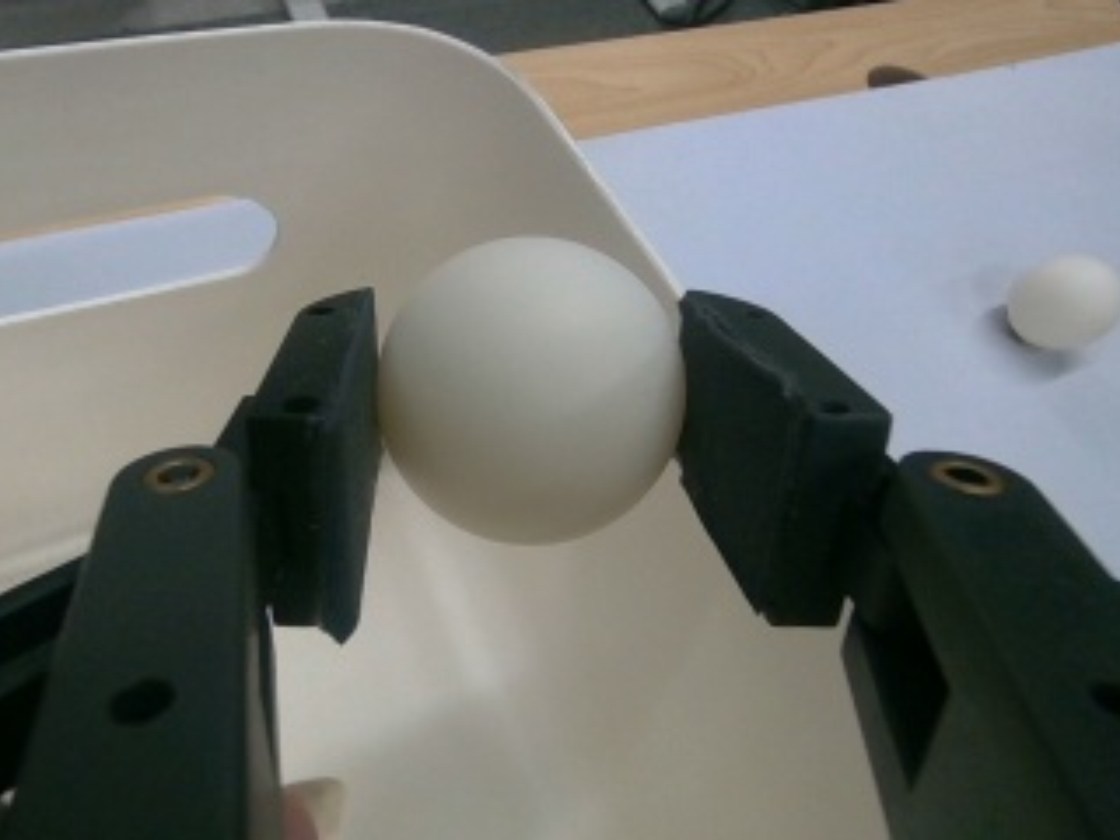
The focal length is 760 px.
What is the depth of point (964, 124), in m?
0.420
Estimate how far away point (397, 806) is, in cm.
20.6
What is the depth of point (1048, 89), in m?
0.452
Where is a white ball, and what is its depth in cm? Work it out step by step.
Position in the image: (1065, 306)
Edges: (1067, 257), (1067, 348)
Span in pixels = 348 - 257 = 91 px
Real span ≈ 3.7 cm
Distance from the camera = focal length * real span / span in pixels = 760 * 3.7 / 91 = 30.9 cm
